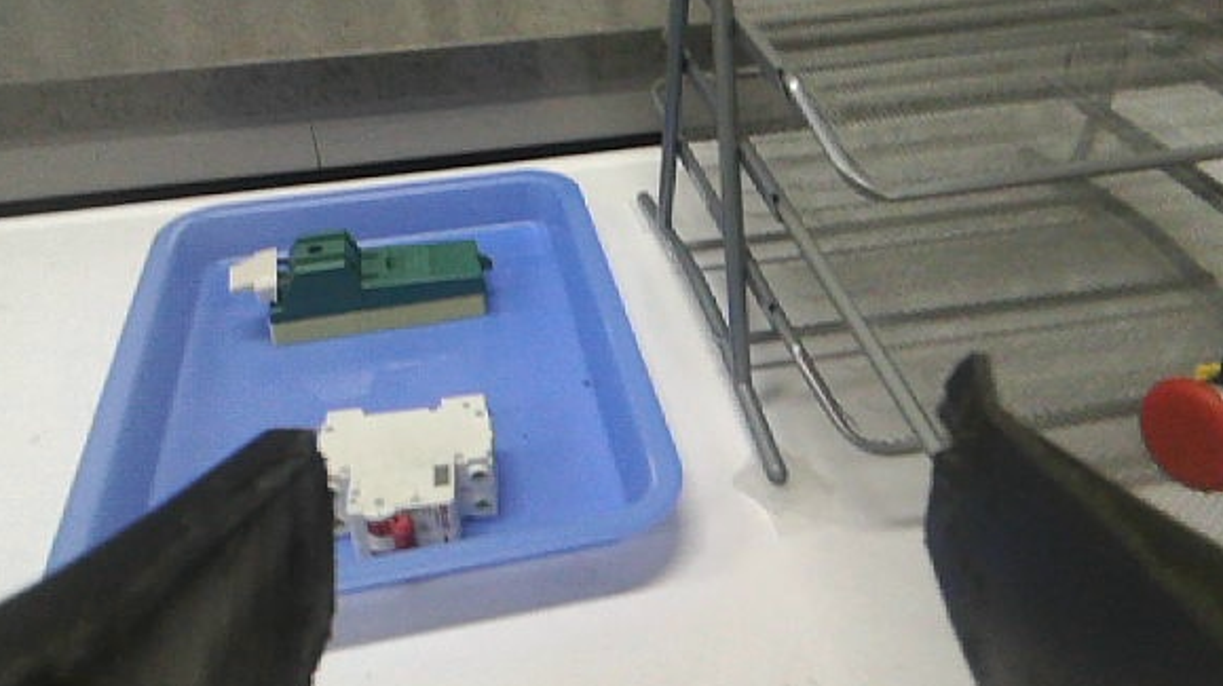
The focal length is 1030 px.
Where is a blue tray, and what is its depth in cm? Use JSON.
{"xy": [586, 463], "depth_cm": 49.7}
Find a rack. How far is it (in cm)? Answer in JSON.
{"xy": [976, 41], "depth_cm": 53.0}
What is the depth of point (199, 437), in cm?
51.8
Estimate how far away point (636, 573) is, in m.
0.441
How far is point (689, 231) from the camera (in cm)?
66.6
